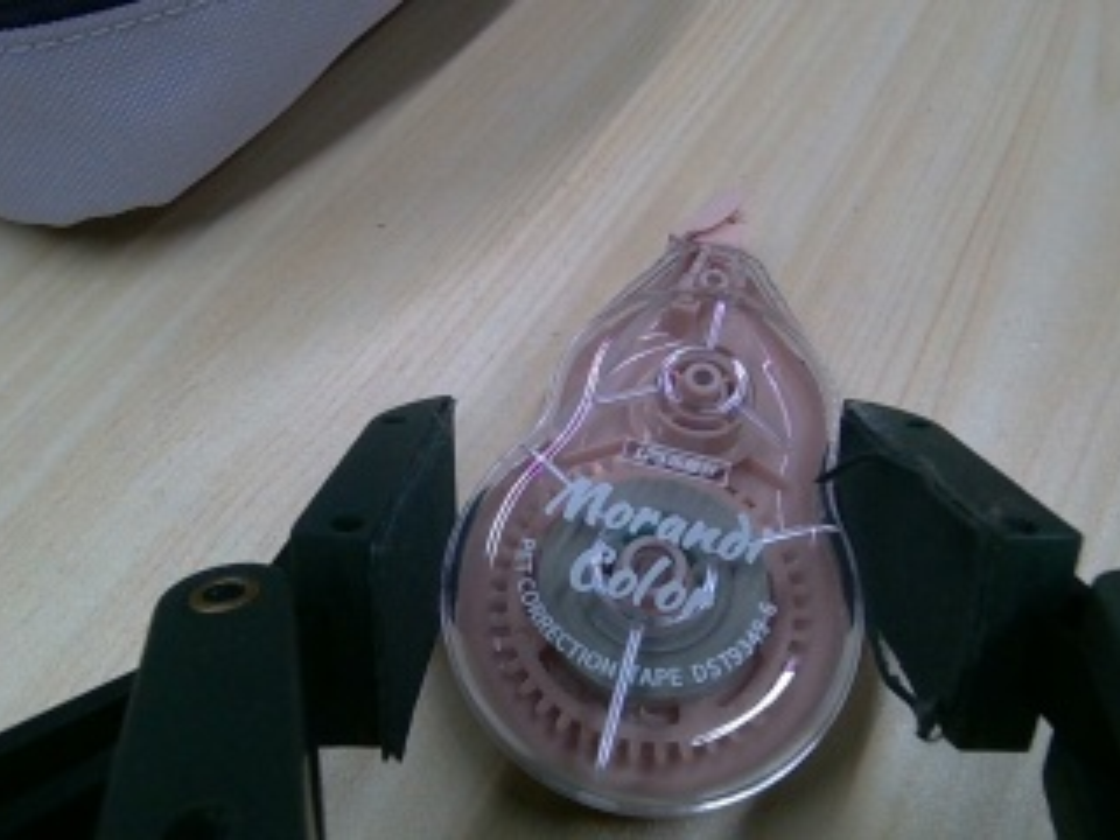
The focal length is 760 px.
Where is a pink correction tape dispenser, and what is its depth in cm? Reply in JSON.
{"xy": [652, 614], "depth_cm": 8.1}
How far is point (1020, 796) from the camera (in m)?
0.096
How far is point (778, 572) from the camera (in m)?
0.086
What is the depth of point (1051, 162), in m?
0.152
